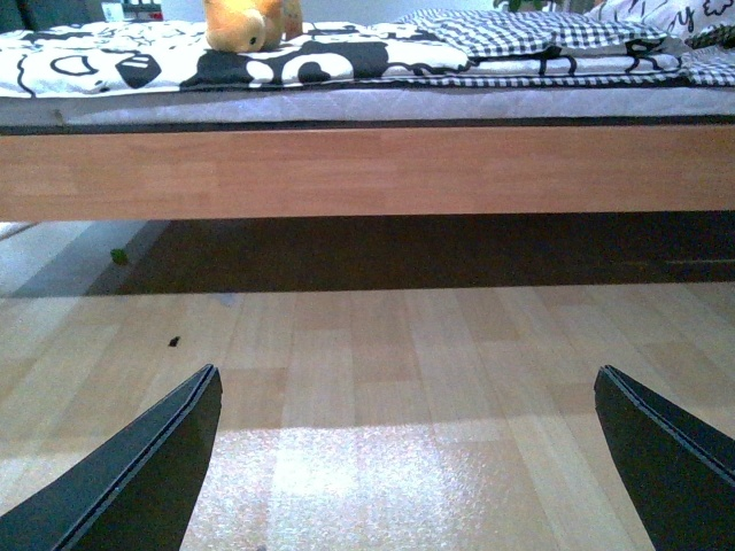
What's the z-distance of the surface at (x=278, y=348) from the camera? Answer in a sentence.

The surface at (x=278, y=348) lies at roughly 0.941 m from the camera.

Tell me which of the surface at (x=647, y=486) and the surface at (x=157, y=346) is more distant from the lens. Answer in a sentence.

Measured from the camera, the farther of the surface at (x=647, y=486) and the surface at (x=157, y=346) is the surface at (x=157, y=346).

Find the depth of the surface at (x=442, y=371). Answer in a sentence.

The estimated depth of the surface at (x=442, y=371) from the camera is 0.887 m.

